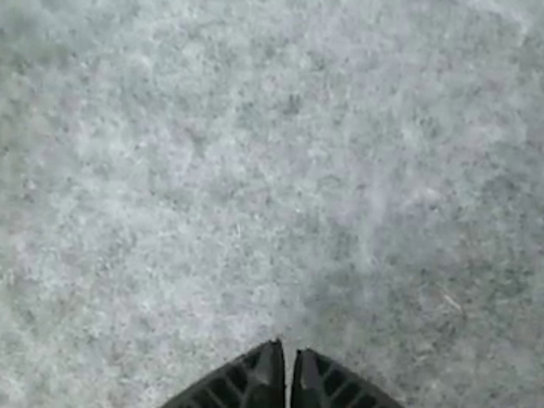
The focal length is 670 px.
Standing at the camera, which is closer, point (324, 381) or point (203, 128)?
point (324, 381)

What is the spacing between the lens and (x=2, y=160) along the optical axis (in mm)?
167

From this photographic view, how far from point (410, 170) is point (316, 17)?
0.043 metres

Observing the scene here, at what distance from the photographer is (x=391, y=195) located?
148 mm

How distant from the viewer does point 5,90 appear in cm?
17.1

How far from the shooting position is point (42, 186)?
164 mm

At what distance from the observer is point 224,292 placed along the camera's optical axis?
151 millimetres

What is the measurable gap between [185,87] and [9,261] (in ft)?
0.188

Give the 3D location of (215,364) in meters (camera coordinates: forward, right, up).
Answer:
(0.148, -0.013, -0.035)

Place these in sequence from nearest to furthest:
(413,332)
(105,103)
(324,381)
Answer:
(324,381), (413,332), (105,103)

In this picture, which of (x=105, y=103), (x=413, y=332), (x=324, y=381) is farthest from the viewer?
(x=105, y=103)

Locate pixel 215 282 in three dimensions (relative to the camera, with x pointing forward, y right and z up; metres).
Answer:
(0.152, -0.013, -0.018)

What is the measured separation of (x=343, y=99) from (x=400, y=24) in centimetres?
2.2

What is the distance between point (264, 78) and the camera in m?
0.160

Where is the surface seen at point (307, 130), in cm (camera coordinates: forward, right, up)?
(15.6, 0.8, 1.7)

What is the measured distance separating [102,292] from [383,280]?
6.4cm

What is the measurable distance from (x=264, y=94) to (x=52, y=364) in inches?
3.07

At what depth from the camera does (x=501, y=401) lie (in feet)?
0.441

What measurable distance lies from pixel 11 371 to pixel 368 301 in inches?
3.24

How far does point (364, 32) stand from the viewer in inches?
6.21

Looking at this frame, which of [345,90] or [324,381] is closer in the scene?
[324,381]

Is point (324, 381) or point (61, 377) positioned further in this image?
point (61, 377)

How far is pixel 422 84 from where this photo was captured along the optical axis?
0.500ft
